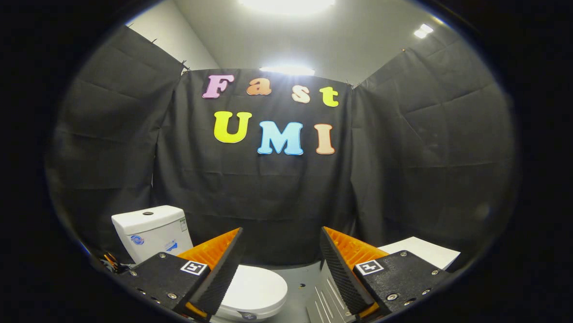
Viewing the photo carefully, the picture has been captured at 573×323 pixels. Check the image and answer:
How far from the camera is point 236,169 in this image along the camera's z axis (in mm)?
1097

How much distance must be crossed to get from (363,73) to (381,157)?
8.987 ft

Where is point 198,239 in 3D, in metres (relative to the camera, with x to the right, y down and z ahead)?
(-0.696, 0.703, 0.977)

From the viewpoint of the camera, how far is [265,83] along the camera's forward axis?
1331 mm

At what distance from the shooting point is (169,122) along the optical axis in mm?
1049

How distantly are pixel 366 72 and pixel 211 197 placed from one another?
11.483 feet

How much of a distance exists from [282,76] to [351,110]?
0.76 m

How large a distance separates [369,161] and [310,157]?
0.44 m

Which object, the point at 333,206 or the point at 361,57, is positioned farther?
the point at 361,57

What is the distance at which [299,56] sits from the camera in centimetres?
237.3

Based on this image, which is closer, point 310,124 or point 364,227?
point 364,227

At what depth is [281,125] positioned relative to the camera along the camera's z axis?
1.22 m

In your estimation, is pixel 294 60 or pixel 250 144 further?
pixel 294 60

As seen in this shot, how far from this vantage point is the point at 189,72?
1.19 m

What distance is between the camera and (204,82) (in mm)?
1243

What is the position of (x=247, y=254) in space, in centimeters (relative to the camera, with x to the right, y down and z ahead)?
(-30.2, 82.1, 99.9)

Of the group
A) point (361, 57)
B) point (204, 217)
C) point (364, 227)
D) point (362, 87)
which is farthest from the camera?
point (361, 57)

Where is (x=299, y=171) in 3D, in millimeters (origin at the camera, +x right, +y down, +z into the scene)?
(95, 84, 1132)

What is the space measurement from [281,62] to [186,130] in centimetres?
262.0

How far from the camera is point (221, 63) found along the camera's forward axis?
2659 mm

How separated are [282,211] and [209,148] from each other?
29.92 inches

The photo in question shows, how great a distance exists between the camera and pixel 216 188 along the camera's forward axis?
3.479ft

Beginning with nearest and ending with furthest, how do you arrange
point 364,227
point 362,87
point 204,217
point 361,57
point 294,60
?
point 364,227
point 204,217
point 362,87
point 361,57
point 294,60
